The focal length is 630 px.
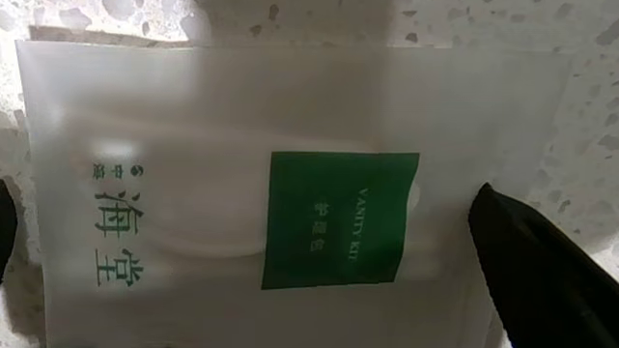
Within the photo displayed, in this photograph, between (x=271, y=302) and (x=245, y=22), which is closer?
(x=245, y=22)

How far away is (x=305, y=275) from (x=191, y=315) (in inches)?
1.04

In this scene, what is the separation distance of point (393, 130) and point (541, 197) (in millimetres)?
37

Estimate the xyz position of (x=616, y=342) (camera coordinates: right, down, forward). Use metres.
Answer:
(0.043, 0.024, 0.097)

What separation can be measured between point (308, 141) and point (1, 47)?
2.33 inches

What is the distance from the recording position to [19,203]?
0.123 metres

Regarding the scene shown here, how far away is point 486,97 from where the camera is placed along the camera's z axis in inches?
4.95

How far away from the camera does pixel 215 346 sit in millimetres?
142

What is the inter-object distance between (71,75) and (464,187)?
0.079 meters

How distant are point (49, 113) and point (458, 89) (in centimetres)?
7.6

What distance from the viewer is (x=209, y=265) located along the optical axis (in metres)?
0.127

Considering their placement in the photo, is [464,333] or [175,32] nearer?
[175,32]

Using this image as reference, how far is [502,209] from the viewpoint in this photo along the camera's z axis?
12.5 cm

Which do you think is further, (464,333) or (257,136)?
(464,333)

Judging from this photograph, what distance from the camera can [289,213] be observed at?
0.410 ft

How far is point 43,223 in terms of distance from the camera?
0.121 meters

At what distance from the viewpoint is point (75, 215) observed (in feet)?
0.393

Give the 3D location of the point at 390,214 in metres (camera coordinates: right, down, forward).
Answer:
(0.015, 0.008, 0.130)

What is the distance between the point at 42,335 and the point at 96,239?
0.036 metres

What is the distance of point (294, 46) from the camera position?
117mm

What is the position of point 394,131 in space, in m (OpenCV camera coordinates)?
(0.015, -0.008, 0.125)
